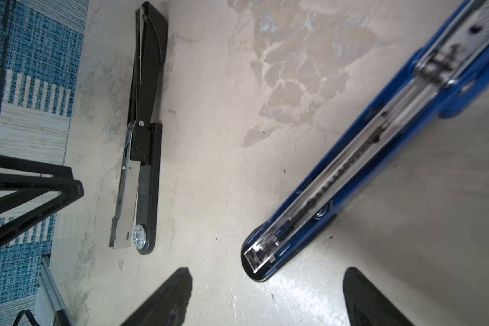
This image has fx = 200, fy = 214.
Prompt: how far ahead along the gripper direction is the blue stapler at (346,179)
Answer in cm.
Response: Around 2.8 cm.

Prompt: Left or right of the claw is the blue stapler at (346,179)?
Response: Right.

